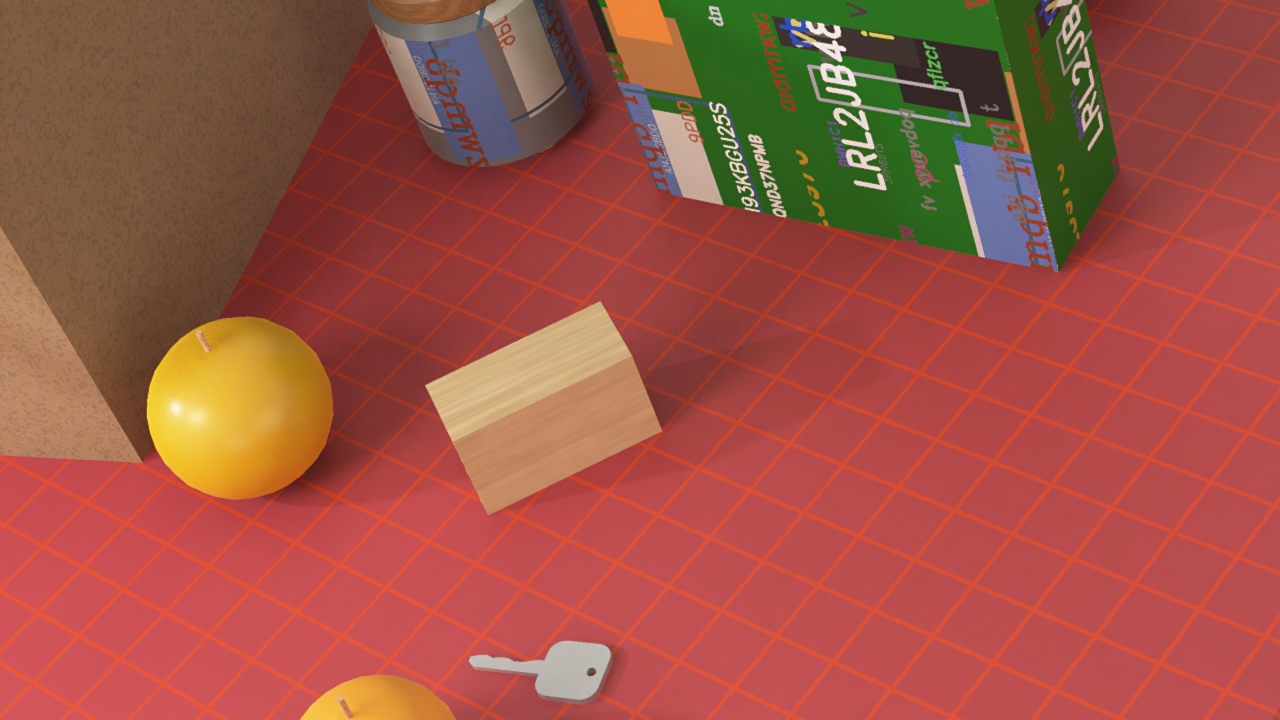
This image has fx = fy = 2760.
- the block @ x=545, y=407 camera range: 1.068m
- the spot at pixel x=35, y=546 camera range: 1.152m
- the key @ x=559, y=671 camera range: 1.023m
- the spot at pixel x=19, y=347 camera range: 1.132m
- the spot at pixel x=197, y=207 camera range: 1.203m
